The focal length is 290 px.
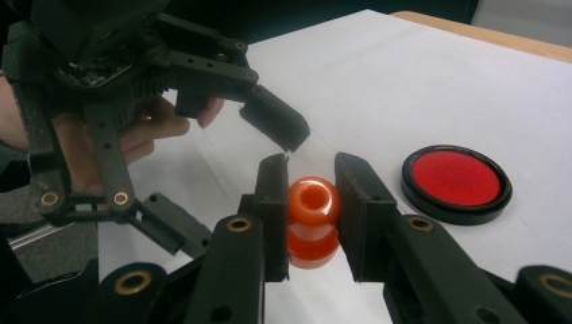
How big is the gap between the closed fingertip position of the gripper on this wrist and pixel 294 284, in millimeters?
90

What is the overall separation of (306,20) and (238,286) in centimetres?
62.9

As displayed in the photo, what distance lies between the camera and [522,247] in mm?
174

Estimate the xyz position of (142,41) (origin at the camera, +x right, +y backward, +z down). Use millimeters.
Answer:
(-68, -138, -57)

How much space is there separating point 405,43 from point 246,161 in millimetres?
307

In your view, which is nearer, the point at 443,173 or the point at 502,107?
the point at 443,173

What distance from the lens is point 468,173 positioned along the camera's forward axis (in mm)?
207

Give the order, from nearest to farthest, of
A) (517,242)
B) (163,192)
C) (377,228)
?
(377,228)
(517,242)
(163,192)

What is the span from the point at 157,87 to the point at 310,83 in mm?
240

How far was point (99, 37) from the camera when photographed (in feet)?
0.353

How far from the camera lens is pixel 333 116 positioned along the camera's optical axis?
0.301m

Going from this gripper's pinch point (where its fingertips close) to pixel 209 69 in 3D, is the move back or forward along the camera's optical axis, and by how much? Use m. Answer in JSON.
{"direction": "forward", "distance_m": 0.042}

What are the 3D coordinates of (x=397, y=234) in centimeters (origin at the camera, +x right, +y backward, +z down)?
(2.7, -7.0, 1.7)

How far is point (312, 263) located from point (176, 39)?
0.466ft

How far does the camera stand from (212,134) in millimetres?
302

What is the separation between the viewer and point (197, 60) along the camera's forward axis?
6.06 inches

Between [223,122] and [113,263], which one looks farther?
[223,122]

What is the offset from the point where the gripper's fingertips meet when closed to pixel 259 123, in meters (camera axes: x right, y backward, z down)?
(-0.023, -0.054, -0.028)

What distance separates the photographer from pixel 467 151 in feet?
0.724

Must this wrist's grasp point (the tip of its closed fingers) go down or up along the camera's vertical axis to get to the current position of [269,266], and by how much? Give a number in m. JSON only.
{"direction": "down", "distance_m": 0.021}

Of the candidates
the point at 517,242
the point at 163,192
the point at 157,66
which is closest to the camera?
the point at 157,66

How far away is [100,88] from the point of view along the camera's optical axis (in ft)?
0.402

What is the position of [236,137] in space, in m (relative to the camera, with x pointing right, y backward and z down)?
(-0.049, -0.293, -0.024)

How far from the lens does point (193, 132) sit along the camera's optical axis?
30.7 cm

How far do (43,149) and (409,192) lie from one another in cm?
20.3

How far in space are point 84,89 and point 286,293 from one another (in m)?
0.144
